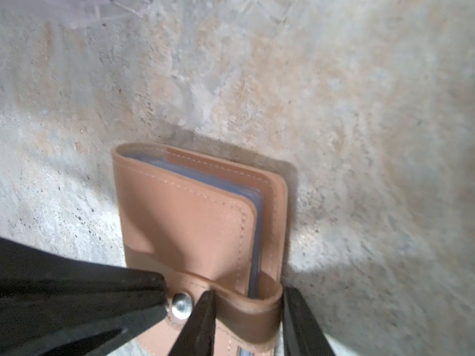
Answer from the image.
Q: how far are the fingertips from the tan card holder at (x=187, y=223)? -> Approximately 38 mm
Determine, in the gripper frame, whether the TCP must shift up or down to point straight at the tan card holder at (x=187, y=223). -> Up
